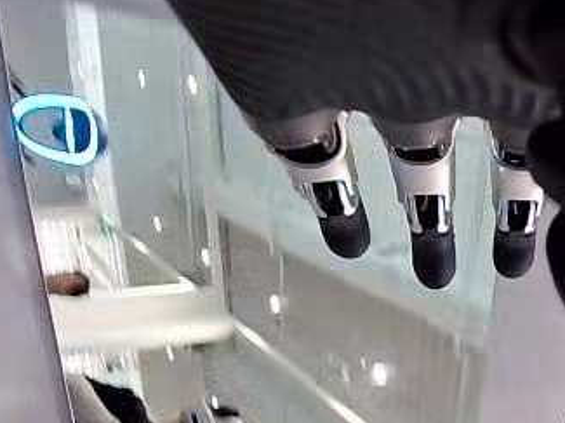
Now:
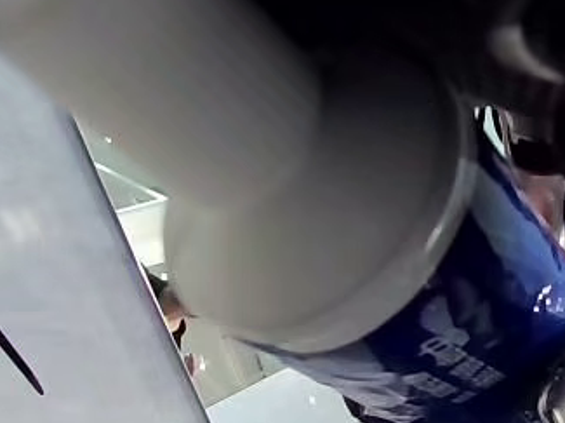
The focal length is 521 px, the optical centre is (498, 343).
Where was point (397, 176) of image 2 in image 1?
out of view
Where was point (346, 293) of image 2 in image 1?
out of view
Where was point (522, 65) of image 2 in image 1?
on the gripper
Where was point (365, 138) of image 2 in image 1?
out of view
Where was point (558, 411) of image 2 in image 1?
on the gripper
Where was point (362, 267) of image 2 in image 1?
out of view
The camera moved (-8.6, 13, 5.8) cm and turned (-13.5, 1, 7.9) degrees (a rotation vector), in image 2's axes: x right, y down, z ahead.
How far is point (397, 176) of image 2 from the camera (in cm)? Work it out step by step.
Same point in image 1: out of view, so can't triangulate
Depth: about 6.5 cm
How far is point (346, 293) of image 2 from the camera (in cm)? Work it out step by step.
Same point in image 1: out of view, so can't triangulate
Depth: about 6.9 cm
